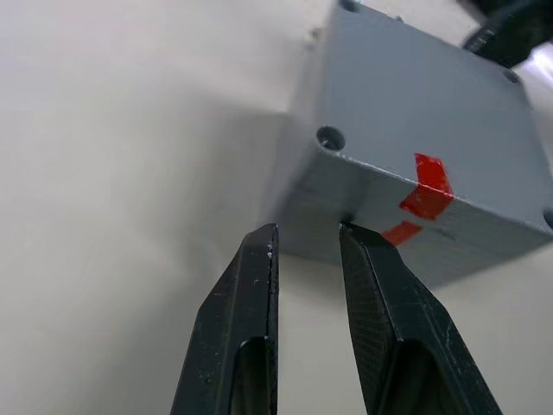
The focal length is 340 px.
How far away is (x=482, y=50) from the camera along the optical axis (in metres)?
0.151

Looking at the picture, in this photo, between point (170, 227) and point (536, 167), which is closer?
point (536, 167)

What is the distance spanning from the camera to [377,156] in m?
0.081

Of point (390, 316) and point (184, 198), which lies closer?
point (390, 316)

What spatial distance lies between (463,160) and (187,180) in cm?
9.9

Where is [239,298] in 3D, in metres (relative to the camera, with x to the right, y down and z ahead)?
(-0.007, 0.018, 0.065)

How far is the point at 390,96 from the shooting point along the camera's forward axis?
0.096 m

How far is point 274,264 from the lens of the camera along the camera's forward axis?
0.245 feet

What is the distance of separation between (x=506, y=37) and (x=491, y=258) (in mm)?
107

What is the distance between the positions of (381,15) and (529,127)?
0.205 ft

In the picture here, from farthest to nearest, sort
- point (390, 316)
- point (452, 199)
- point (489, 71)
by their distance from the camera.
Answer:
1. point (489, 71)
2. point (452, 199)
3. point (390, 316)

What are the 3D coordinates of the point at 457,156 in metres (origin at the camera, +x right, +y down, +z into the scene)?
(0.048, -0.013, 0.090)

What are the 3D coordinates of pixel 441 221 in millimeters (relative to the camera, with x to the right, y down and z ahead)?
(43, 4, 90)

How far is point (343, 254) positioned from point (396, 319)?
0.120 feet

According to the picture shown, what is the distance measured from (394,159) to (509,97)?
0.069 m

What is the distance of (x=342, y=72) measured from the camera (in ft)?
0.314

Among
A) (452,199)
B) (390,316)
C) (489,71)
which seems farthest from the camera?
(489,71)

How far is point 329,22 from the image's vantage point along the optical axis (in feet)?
0.369

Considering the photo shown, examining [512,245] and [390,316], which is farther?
[512,245]

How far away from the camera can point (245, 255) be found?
7.7cm

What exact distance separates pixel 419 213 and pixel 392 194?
1.0 cm

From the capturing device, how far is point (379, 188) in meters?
0.083

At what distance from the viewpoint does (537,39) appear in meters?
0.145
